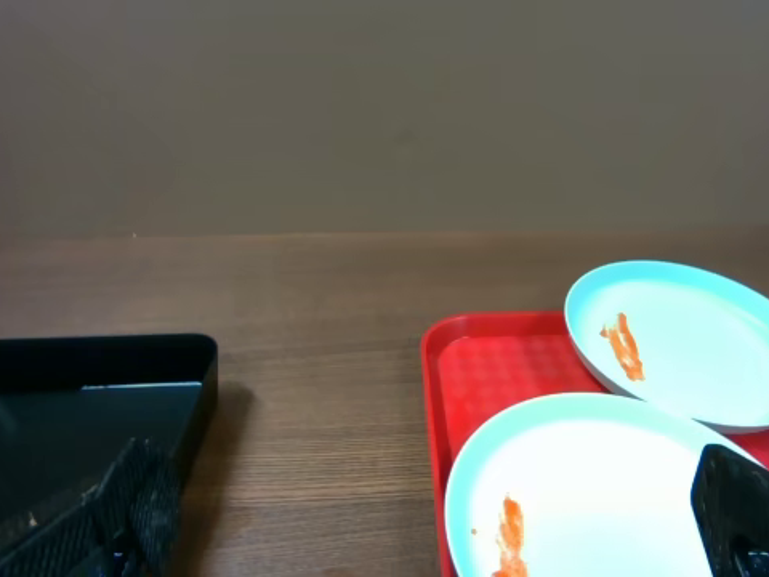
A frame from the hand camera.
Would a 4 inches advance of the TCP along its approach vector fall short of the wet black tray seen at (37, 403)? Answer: yes
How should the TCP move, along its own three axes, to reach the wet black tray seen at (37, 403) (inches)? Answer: You'd move 10.4 inches to the left, 5.8 inches down and 8.0 inches forward.
